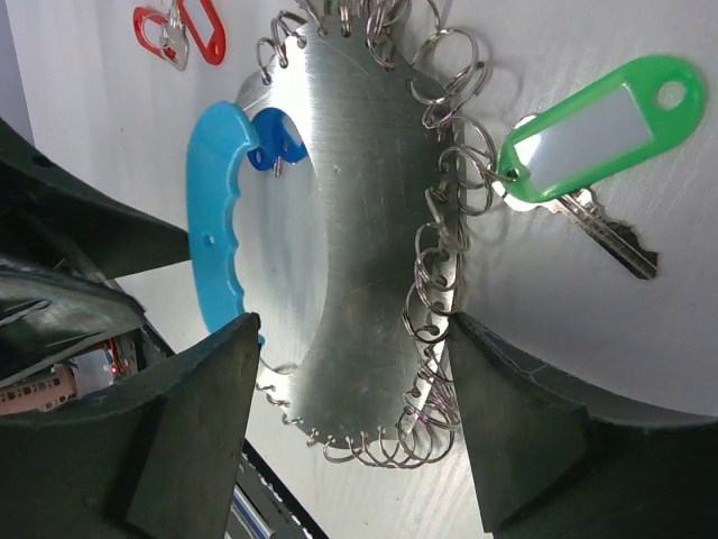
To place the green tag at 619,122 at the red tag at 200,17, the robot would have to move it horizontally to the left in the image.
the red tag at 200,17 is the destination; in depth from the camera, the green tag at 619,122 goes farther
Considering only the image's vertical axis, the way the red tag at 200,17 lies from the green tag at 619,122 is up.
